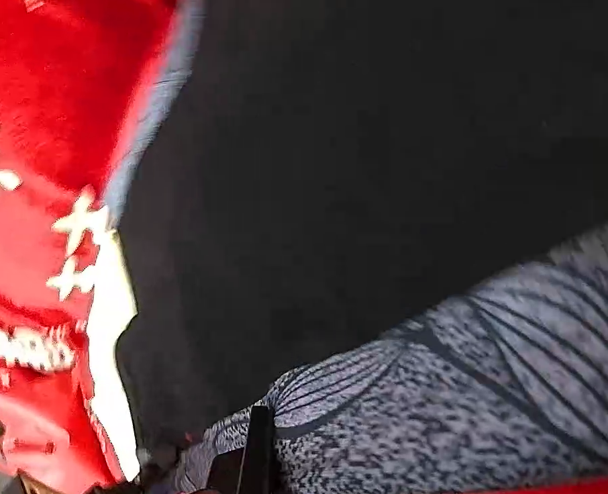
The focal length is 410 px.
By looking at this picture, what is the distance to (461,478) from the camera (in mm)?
79

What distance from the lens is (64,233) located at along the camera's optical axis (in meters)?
0.564

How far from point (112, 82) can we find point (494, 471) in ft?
1.466

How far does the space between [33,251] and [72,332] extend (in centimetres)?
39.3

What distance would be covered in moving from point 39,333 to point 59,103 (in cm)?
71.4

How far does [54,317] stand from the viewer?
2.677 ft

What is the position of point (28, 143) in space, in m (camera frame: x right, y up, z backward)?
(-0.333, 0.142, -0.418)

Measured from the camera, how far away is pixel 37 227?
1.774ft

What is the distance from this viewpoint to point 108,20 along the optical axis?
1.046ft

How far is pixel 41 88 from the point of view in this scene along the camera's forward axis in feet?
1.197

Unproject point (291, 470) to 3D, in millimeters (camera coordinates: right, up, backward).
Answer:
(-3, -57, -95)

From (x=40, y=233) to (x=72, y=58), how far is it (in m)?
0.320

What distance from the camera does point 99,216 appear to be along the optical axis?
1.799ft

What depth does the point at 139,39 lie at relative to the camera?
1.120 ft

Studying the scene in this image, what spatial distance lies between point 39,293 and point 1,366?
0.572 metres

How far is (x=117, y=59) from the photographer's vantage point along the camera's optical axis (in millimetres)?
355

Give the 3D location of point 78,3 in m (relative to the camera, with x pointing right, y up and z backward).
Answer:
(-0.203, 0.239, -0.298)
